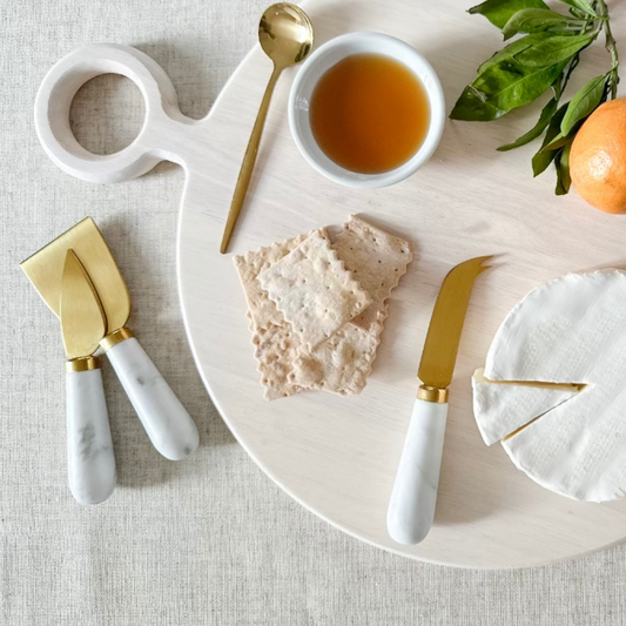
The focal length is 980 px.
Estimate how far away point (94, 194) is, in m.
0.579
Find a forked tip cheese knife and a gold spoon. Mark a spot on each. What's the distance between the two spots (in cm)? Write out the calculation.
Forked tip cheese knife: pixel (431, 411), depth ≈ 52.9 cm
Gold spoon: pixel (283, 52), depth ≈ 54.0 cm
Offset in the image plane ≈ 21.3 cm
Depth offset = 54.0 - 52.9 = 1.1 cm
Total distance = sqrt(offset in the image plane^2 + depth offset^2) = sqrt(21.3^2 + 1.1^2) = 21.3 cm
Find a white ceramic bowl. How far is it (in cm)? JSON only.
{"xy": [331, 60], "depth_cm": 52.6}
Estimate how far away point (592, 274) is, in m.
0.523
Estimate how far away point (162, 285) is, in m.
0.576
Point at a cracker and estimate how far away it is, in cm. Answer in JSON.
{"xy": [314, 290], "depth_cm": 53.7}
